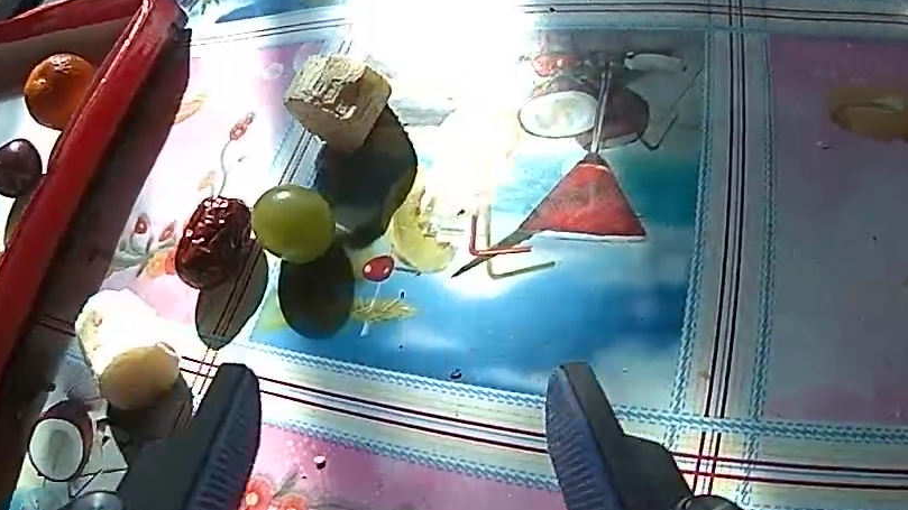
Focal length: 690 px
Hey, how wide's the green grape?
Something like 2.3 cm.
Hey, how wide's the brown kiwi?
Something like 3.0 cm.
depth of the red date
I'd estimate 20.8 cm.
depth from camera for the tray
It's 23.5 cm away.
